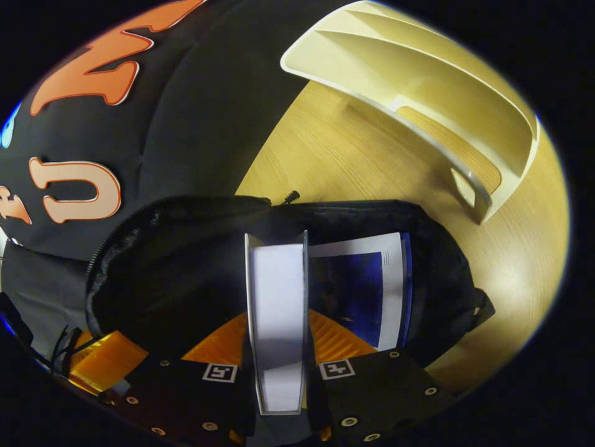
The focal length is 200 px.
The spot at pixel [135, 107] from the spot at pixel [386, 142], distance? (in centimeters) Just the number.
46.3
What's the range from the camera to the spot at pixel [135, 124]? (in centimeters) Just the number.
26.7
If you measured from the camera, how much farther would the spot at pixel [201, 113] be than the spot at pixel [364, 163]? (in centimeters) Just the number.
6.4
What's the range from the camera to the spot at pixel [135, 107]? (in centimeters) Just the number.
23.1
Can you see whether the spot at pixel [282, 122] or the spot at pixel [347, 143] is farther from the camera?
spot at pixel [282, 122]
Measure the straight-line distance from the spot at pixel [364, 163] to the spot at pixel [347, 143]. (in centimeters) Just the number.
5.6
